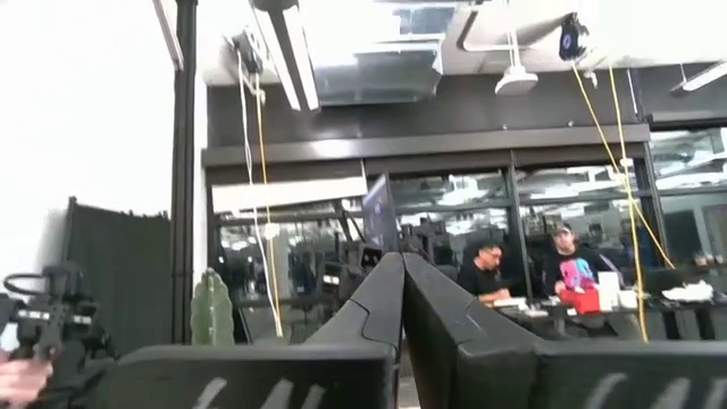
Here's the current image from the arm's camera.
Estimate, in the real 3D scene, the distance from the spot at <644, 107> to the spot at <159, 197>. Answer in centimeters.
537.5
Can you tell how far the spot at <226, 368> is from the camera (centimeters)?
3.5
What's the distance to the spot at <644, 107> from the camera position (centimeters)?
422.5
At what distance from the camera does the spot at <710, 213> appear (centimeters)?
427.8
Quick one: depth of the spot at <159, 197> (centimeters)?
356.9
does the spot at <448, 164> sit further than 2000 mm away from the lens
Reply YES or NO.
YES
